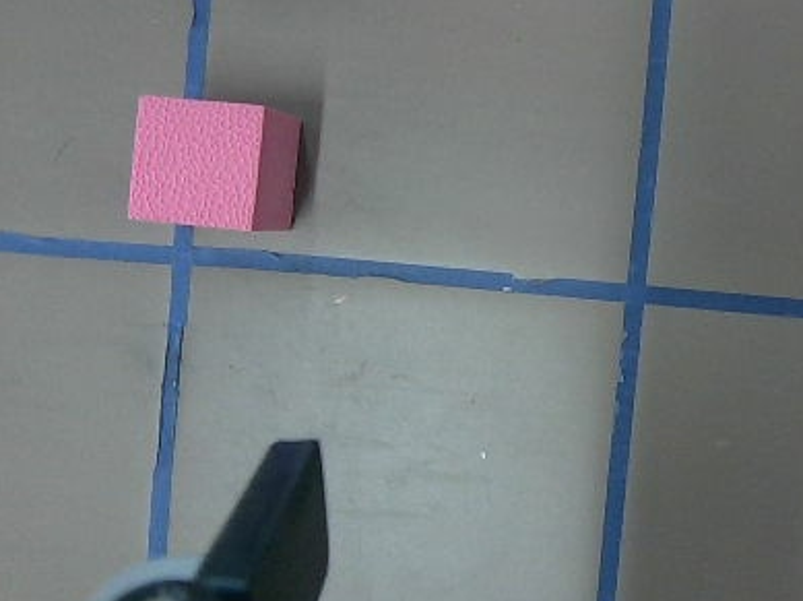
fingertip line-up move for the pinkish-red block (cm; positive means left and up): 17, 1
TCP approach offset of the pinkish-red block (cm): 29
